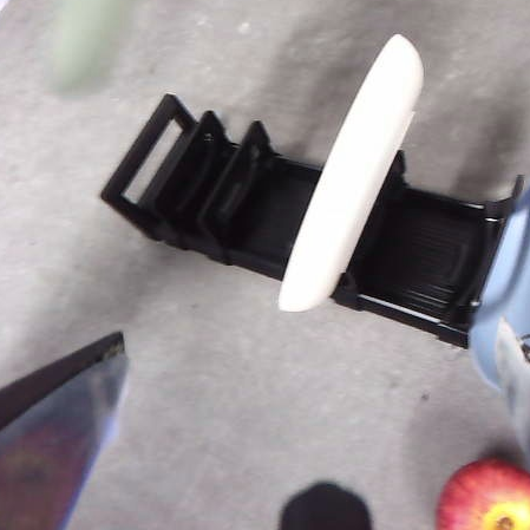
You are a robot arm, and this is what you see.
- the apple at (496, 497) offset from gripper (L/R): right by 10.2cm
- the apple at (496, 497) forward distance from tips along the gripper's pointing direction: 11.5cm
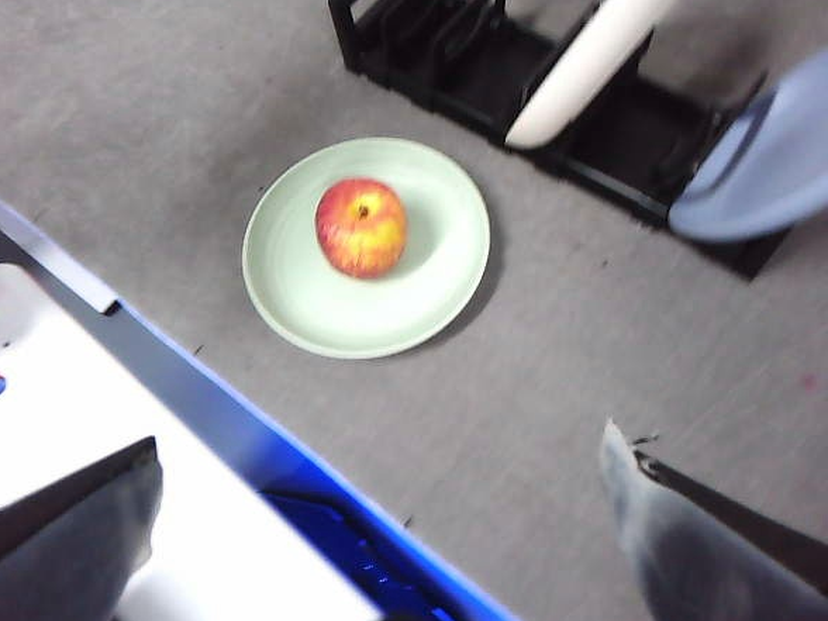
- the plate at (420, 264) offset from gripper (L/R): right by 2.7cm
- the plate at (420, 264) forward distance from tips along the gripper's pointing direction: 38.2cm
